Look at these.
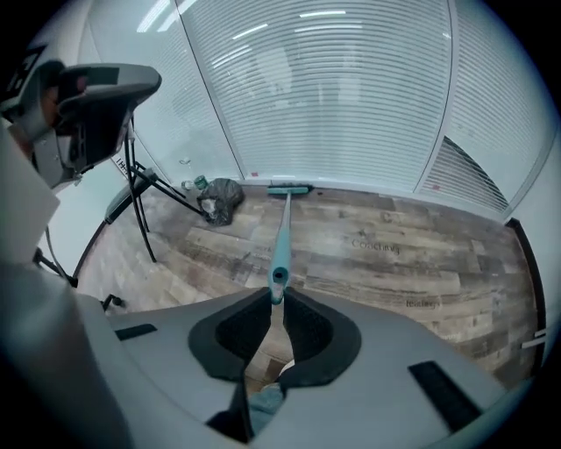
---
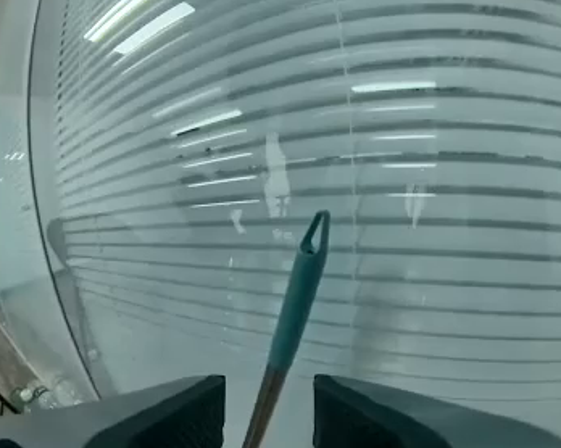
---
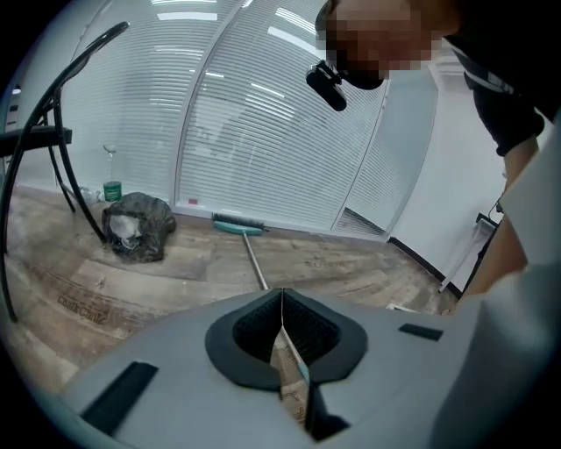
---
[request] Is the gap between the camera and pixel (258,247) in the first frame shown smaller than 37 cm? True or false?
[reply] False.
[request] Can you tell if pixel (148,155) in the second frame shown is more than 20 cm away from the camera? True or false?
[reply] True.
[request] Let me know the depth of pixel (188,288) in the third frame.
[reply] It's about 31.6 cm away.
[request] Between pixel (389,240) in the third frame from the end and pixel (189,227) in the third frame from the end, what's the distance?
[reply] Just about 119.5 cm.
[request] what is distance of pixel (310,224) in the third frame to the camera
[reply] I'd say 102.4 cm.
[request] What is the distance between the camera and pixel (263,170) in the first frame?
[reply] 87.6 cm or so.
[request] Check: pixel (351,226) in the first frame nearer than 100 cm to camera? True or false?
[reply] True.
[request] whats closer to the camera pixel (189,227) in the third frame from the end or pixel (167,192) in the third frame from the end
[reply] The closer one is pixel (167,192) in the third frame from the end.
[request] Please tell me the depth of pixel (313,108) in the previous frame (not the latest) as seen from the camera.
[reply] Looks like 19.2 cm.
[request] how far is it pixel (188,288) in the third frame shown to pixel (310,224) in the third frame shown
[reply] About 88.5 cm, straight-line.
